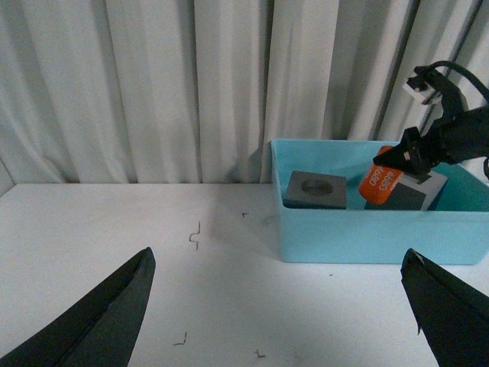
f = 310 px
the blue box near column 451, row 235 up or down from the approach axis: down
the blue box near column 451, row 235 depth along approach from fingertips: 24.8 cm
